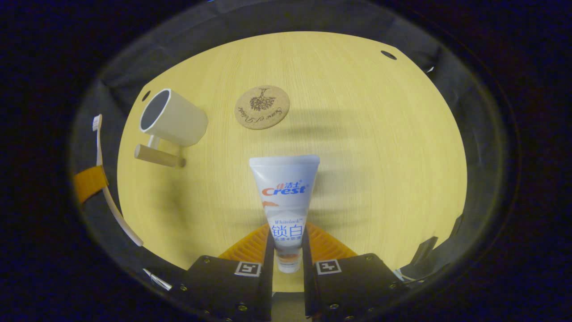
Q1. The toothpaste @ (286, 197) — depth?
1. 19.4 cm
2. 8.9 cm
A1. 2

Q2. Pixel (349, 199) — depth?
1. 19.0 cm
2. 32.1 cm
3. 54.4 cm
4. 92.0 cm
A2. 1

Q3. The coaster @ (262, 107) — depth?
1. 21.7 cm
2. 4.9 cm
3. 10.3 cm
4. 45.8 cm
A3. 1

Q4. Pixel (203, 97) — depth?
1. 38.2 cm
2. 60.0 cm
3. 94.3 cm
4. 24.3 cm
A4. 4

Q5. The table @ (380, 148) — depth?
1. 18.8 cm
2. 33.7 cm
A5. 1

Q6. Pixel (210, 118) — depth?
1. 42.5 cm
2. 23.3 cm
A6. 2

